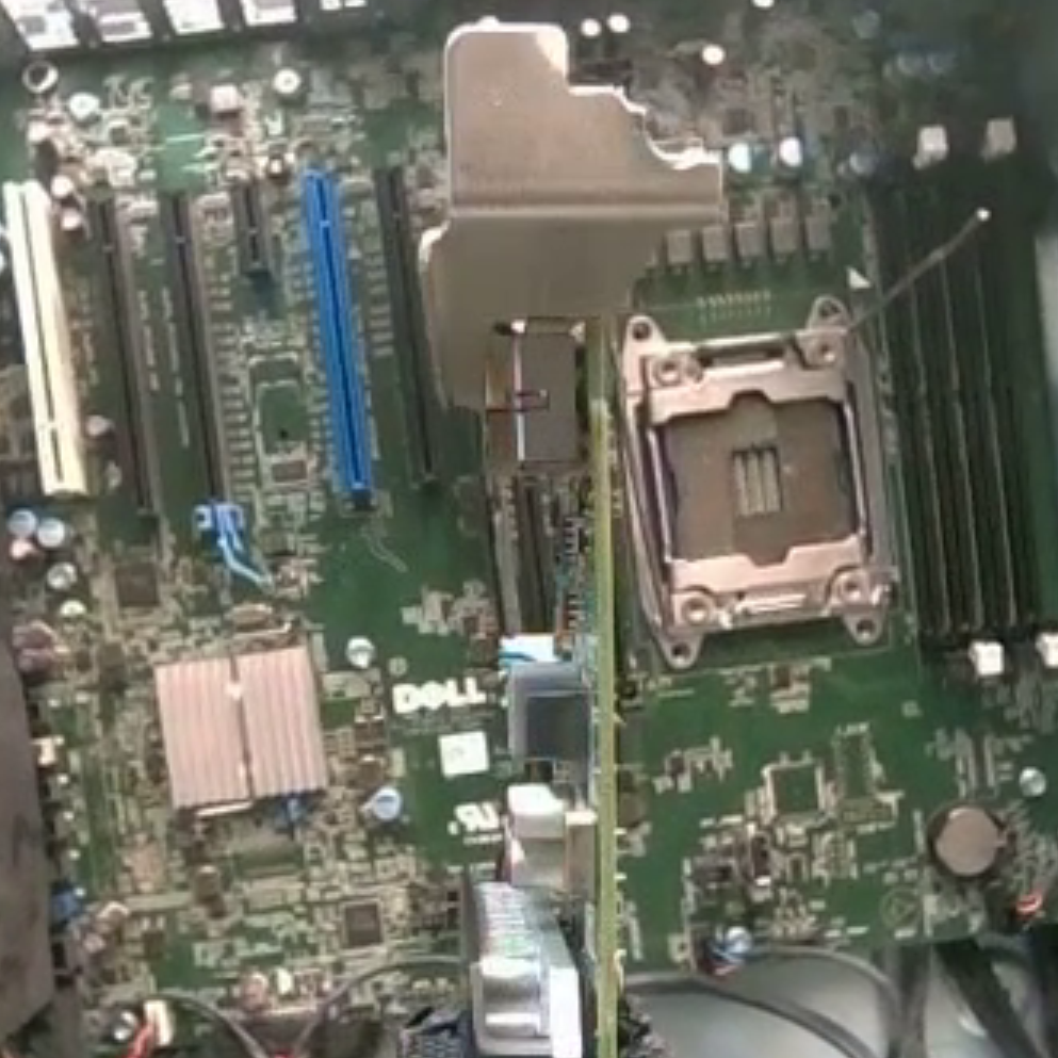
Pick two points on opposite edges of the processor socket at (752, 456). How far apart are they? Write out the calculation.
Actual size ≈ 8.4 cm
Opposite edges: (739, 339), (771, 625)
Size in pixels = sqrt((771 - 739)^2 + (625 - 339)^2) = 288 px
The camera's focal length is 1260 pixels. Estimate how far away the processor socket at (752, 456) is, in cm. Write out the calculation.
Distance = focal length * actual size / size in pixels = 1260 * 8.4 / 288 = 36.8 cm
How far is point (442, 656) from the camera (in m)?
0.369
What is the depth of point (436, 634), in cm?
36.9
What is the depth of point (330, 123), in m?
0.362
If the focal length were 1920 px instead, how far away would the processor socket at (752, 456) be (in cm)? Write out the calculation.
Distance = focal length * actual size / size in pixels = 1920 * 8.4 / 288 = 56.0 cm
